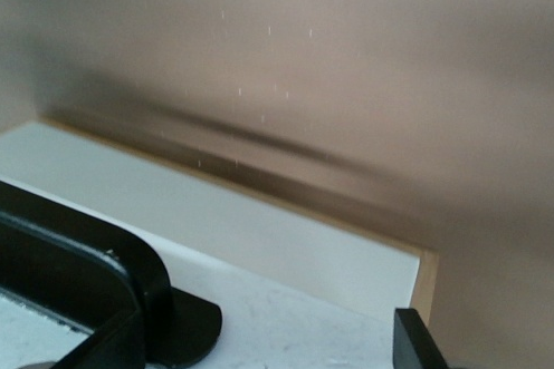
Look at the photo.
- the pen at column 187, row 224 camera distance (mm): Not in frame.
